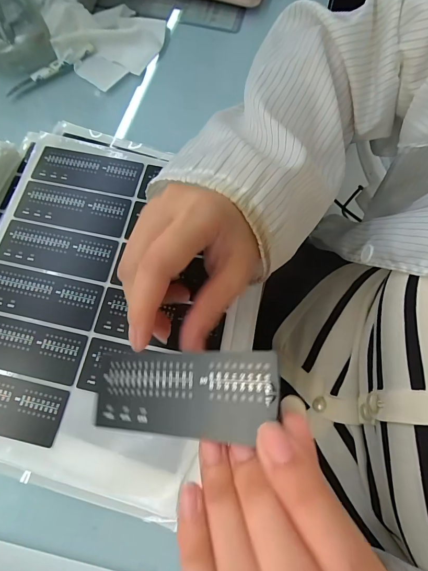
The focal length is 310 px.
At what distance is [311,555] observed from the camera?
0.10m

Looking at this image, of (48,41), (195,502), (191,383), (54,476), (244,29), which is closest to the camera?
(195,502)

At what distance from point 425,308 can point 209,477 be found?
0.19 meters

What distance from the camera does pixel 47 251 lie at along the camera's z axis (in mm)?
243

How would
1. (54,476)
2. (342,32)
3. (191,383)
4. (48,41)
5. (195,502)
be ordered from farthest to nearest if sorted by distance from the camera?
(48,41), (342,32), (54,476), (191,383), (195,502)

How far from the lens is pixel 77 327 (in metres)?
0.23

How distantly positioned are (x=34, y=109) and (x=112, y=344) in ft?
1.11

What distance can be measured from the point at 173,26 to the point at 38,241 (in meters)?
0.30

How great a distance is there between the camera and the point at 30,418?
0.21 metres

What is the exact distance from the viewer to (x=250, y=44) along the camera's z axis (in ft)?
1.24

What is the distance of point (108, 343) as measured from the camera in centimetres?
22.8

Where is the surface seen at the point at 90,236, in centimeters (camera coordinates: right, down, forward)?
(-10.2, -4.1, 24.9)

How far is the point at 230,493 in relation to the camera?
0.12 meters

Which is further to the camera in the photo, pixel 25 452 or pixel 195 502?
pixel 25 452

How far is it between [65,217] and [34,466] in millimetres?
182

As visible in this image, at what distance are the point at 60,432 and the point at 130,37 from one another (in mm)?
385

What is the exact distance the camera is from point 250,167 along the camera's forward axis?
0.618ft

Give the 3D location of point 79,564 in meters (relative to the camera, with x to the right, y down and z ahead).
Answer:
(-0.087, 0.178, 0.206)

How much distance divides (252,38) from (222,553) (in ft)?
1.54

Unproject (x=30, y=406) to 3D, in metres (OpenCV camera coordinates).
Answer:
(-0.126, 0.082, 0.211)

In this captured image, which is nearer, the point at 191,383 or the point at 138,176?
the point at 191,383

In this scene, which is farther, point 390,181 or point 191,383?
point 390,181

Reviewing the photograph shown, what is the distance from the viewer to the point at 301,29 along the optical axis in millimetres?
264
